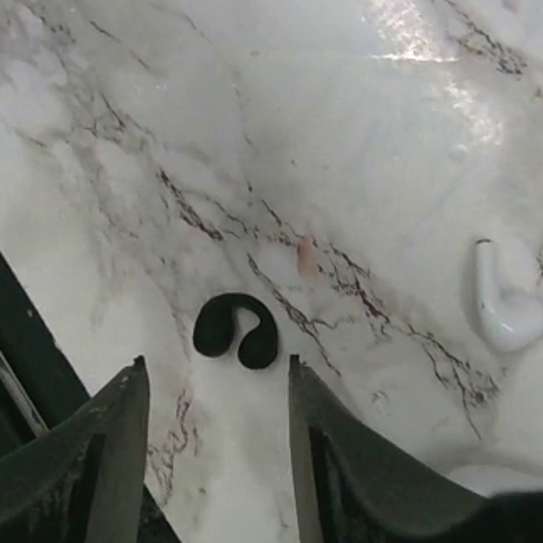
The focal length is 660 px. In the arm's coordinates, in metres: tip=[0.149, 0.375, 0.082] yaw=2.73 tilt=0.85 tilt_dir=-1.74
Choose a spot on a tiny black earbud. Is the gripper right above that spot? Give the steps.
Tiny black earbud: pixel (216, 325)
Where the gripper would land: (277, 348)
Offset right in the image ≈ -0.018 m
Offset up in the image ≈ 0.007 m
Image right, in the arm's axes = (cos(yaw), sin(yaw)) = (cos(2.73), sin(2.73)) = (-0.916, 0.400)
Image up, in the arm's axes = (-sin(yaw), cos(yaw)) = (-0.400, -0.916)
Move = offset right × image right + offset up × image up = -0.018 × (-0.916, 0.400) + 0.007 × (-0.400, -0.916) = (0.014, -0.014) m
New position = tip + move = (0.149, 0.375) + (0.014, -0.014) = (0.163, 0.361) m
Distance to move = √(0.014² + (-0.014)²) = 0.01980 m
Lined up (within 0.02 m)? 0.01980 < 0.02, so yes
